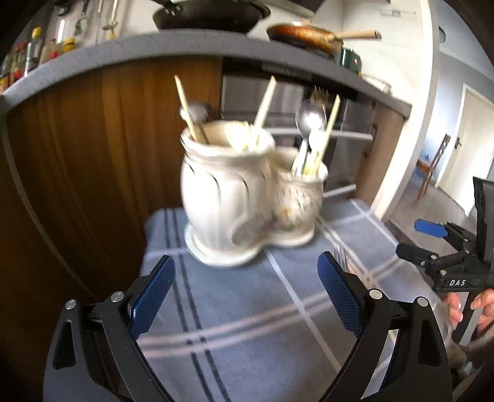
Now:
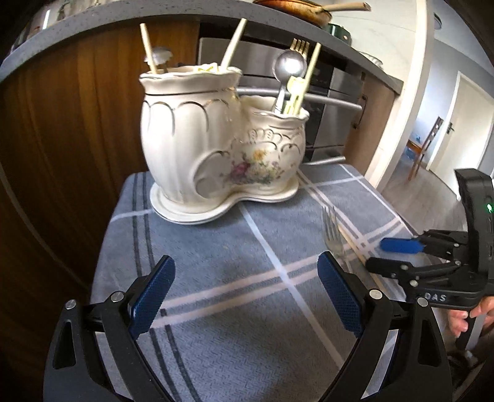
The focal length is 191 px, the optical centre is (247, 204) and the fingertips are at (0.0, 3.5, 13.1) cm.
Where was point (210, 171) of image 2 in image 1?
[245, 227]
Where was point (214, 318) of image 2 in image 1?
[245, 343]
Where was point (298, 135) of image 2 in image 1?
[317, 193]
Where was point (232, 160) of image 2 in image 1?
[264, 217]
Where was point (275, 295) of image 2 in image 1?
[293, 323]
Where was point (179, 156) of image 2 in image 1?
[222, 219]
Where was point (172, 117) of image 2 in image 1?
[218, 188]
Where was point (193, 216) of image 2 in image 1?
[226, 259]
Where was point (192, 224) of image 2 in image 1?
[225, 266]
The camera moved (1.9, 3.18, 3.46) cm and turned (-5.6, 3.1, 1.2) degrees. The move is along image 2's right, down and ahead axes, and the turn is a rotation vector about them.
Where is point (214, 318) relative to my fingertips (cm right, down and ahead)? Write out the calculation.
In image 1: (245, 343)
Lens distortion: too large to triangulate
Depth ~ 13.2 cm
Right of the camera ~ -2.6 cm
Down from the camera ~ 9.2 cm
From the fingertips = (right, down, depth) - fingertips = (-2.6, 9.2, 13.2) - (0.0, 3.5, 13.1) = (-2.6, 5.7, 0.1) cm
Between the fingers? no
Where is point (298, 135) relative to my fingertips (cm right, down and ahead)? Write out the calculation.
In image 1: (317, 193)
Lens distortion: too large to triangulate
Depth ~ 17.3 cm
Right of the camera ~ 5.0 cm
Down from the camera ~ -6.7 cm
From the fingertips = (right, down, depth) - fingertips = (5.0, -6.7, 17.3) - (0.0, 3.5, 13.1) = (5.0, -10.2, 4.2) cm
Between the fingers? no
